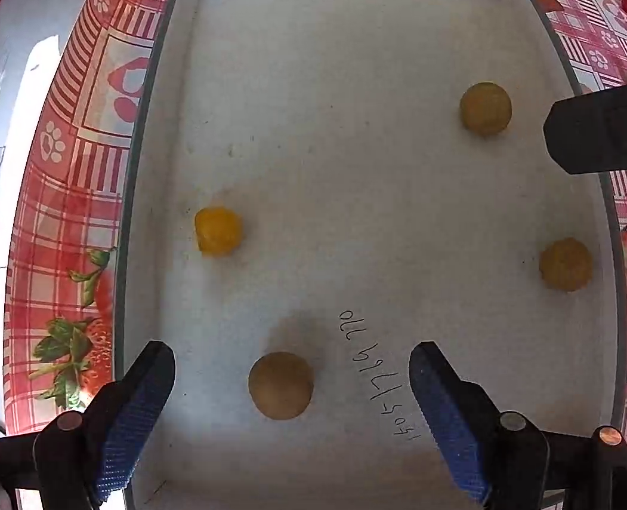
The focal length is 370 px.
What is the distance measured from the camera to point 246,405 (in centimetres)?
14.0

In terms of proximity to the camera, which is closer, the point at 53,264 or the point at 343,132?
the point at 53,264

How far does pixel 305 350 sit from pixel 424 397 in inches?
2.36

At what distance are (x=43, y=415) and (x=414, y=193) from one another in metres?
0.185

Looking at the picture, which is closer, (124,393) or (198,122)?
(124,393)

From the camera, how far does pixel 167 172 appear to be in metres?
0.158

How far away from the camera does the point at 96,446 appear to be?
0.195 ft

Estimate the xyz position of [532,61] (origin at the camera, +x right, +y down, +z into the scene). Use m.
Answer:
(0.131, -0.112, 0.167)

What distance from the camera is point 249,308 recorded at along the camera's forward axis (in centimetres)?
14.7

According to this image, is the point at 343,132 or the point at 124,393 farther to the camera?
the point at 343,132

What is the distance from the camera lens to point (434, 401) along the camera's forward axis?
8.8 cm

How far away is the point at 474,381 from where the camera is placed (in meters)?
0.141

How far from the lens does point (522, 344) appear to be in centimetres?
14.3

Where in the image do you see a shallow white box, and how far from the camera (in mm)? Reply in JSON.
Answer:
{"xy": [348, 37], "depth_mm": 173}

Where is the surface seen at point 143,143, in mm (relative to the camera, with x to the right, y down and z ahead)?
(-68, -45, 133)

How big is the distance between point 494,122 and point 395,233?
2.74 inches

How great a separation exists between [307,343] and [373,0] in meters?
0.193

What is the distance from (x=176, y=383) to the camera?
142mm
